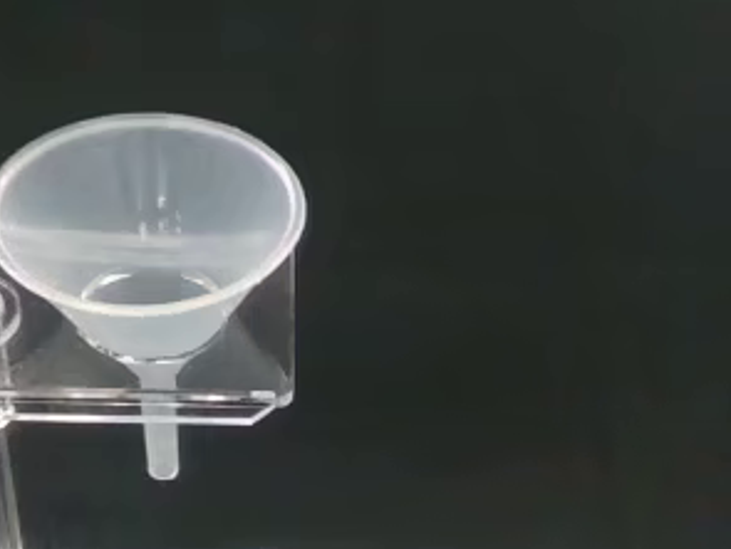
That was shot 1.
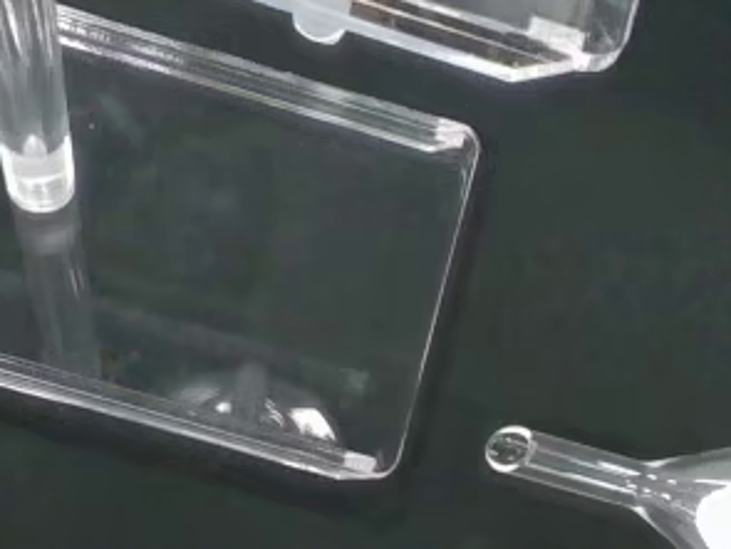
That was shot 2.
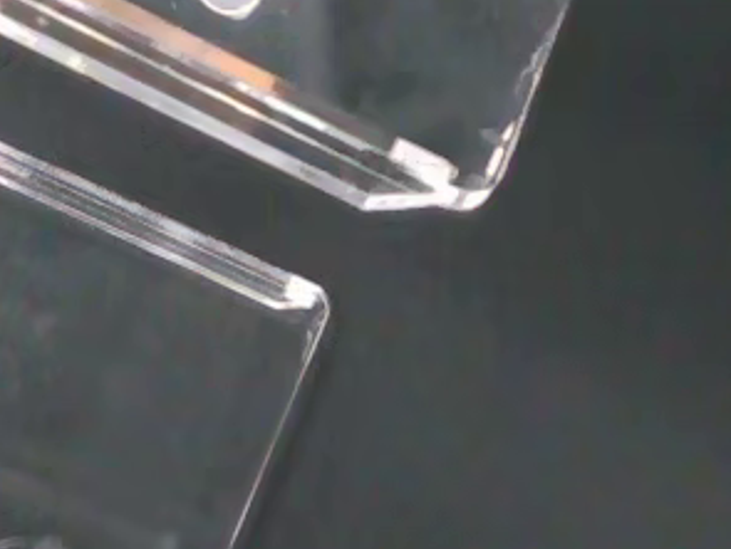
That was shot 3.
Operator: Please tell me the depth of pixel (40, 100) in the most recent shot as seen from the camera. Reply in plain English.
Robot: Depth: 366 millimeters.
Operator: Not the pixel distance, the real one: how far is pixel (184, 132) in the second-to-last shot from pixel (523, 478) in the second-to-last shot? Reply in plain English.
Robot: I get 119 millimeters.
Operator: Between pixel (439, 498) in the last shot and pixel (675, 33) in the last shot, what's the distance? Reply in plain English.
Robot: It comes to 164 millimeters.
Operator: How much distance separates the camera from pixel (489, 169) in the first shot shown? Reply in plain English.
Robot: Estimated at 814 millimeters.
